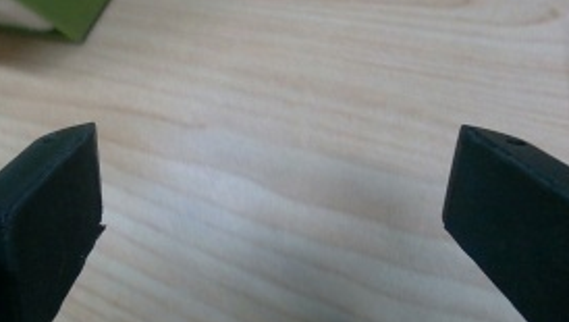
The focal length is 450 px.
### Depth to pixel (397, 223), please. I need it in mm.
Roughly 151 millimetres from the viewpoint.

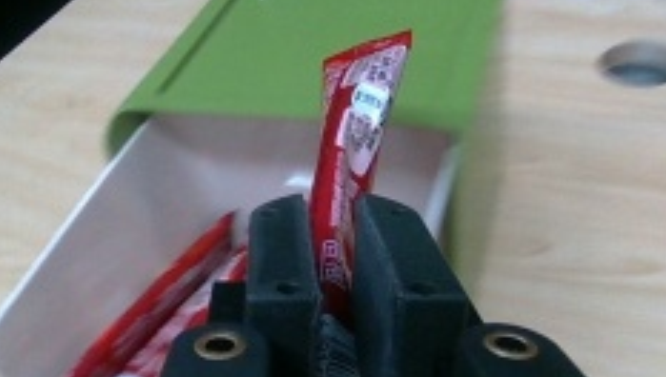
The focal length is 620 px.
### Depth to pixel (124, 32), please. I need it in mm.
Roughly 585 millimetres from the viewpoint.

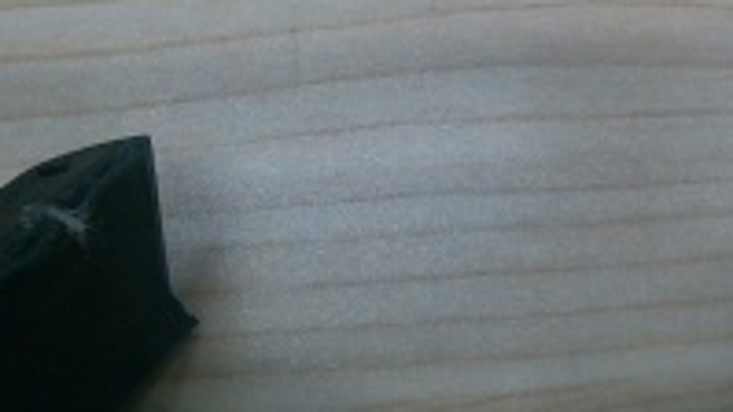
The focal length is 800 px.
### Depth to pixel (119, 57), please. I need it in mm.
Roughly 116 millimetres from the viewpoint.

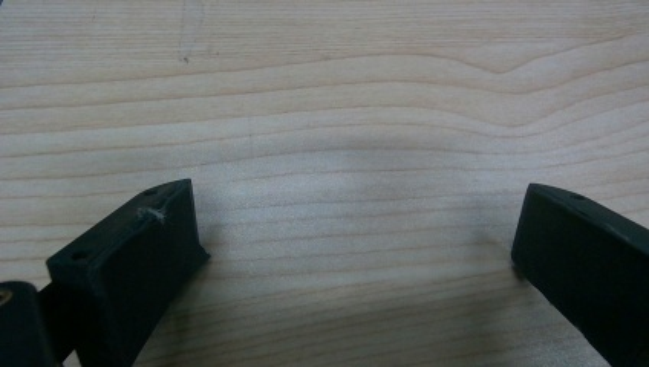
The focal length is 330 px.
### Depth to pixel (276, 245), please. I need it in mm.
Roughly 98 millimetres from the viewpoint.

